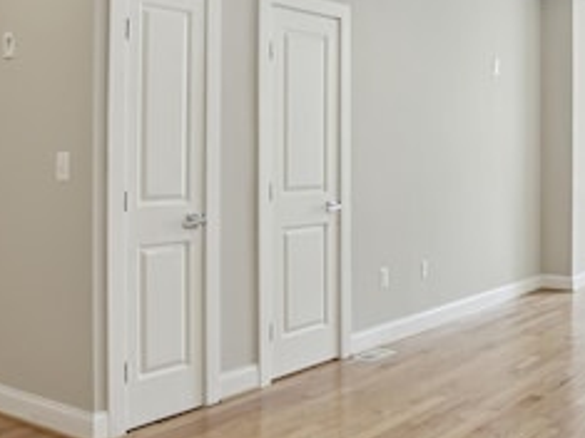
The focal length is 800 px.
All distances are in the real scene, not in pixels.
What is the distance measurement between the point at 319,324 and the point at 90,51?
2.02 m

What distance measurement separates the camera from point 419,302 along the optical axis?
213 inches

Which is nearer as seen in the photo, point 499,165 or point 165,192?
point 165,192

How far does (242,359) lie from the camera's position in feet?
13.9

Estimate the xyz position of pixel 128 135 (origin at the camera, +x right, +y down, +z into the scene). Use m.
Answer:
(-0.70, -0.38, 3.64)

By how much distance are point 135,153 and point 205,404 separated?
1.26 metres

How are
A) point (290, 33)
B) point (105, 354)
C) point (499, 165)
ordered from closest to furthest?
point (105, 354) → point (290, 33) → point (499, 165)

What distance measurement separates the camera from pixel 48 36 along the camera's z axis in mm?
3734

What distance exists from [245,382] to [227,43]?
5.60ft

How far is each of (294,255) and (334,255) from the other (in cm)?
34

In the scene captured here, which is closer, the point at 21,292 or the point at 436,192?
the point at 21,292

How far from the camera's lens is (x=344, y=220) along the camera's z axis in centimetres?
474

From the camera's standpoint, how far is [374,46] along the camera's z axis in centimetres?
492

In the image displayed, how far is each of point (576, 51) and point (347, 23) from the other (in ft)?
9.86

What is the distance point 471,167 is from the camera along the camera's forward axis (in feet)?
19.3

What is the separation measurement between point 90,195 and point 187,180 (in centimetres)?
47

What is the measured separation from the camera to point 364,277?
4.97 m

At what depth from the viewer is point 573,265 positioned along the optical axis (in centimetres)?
672

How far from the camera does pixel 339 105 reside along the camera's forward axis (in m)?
4.66

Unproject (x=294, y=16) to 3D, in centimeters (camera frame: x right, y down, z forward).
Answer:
(2, -112, 436)

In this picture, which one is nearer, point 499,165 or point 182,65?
point 182,65

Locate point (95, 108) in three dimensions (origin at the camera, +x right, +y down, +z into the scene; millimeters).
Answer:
(-821, -485, 3558)

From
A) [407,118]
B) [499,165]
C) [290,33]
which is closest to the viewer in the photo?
[290,33]
